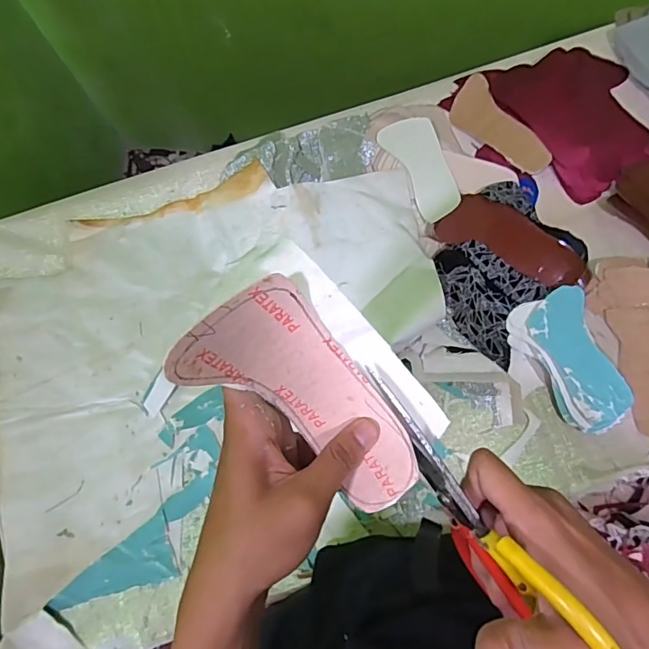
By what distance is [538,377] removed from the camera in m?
0.644

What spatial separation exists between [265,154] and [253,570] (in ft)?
1.888

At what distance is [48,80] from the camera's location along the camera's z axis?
115.8 cm

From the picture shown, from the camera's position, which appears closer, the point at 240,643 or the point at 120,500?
the point at 240,643

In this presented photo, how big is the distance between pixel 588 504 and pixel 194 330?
4.625 feet

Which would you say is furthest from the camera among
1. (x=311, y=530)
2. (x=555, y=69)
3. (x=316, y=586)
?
(x=555, y=69)

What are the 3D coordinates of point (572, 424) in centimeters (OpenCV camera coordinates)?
(31.1, 12.6, 62.3)

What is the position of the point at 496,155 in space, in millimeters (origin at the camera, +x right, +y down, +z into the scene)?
(241, -237, 696)

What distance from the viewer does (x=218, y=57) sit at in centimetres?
116.7

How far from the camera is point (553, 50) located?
721 millimetres

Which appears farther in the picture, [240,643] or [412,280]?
[412,280]

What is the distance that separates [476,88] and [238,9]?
58.8 centimetres

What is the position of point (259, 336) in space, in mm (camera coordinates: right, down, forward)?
(-33, 6, 254)

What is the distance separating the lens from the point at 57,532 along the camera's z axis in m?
0.614

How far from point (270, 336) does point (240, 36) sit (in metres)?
1.065

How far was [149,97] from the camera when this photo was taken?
4.479ft

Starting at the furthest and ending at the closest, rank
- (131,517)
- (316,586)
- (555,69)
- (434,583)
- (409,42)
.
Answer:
(409,42)
(555,69)
(131,517)
(316,586)
(434,583)

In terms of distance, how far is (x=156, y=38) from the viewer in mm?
1114

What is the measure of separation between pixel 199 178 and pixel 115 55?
0.736m

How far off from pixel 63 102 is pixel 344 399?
1.284m

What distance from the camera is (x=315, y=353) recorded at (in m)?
0.273

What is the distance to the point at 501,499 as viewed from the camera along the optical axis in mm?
279
